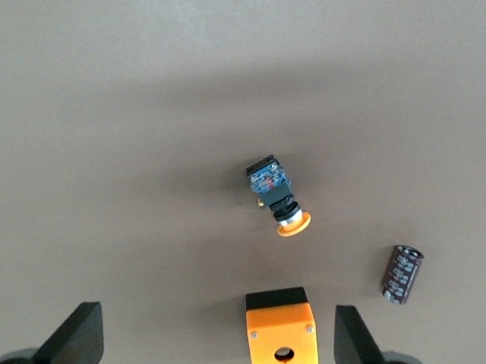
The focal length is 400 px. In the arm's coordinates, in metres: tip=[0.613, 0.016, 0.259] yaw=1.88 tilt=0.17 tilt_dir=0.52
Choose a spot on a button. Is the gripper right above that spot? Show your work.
Button: pixel (277, 194)
Going straight down, the gripper lands at: (226, 157)
Offset right in the image ≈ 0.051 m
Offset up in the image ≈ -0.032 m
Image right, in the arm's axes = (cos(yaw), sin(yaw)) = (cos(1.88), sin(1.88)) = (-0.304, 0.953)
Image up, in the arm's axes = (-sin(yaw), cos(yaw)) = (-0.953, -0.304)
Move = offset right × image right + offset up × image up = 0.051 × (-0.304, 0.953) + (-0.032) × (-0.953, -0.304) = (0.015, 0.058) m
Goal = tip + move = (0.613, 0.016) + (0.015, 0.058) = (0.628, 0.074) m
Length of the move = √(0.015² + 0.058²) = 0.060 m
Lined up (within 0.02 m)? 0.060 ≥ 0.02, so no
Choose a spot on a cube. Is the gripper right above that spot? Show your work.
Cube: pixel (281, 337)
Going straight down, the gripper lands at: (226, 157)
Offset right in the image ≈ 0.055 m
Offset up in the image ≈ -0.183 m
Image right, in the arm's axes = (cos(yaw), sin(yaw)) = (cos(1.88), sin(1.88)) = (-0.304, 0.953)
Image up, in the arm's axes = (-sin(yaw), cos(yaw)) = (-0.953, -0.304)
Move = offset right × image right + offset up × image up = 0.055 × (-0.304, 0.953) + (-0.183) × (-0.953, -0.304) = (0.158, 0.108) m
Goal = tip + move = (0.613, 0.016) + (0.158, 0.108) = (0.771, 0.124) m
Length of the move = √(0.158² + 0.108²) = 0.191 m
Lined up (within 0.02 m)? 0.191 ≥ 0.02, so no
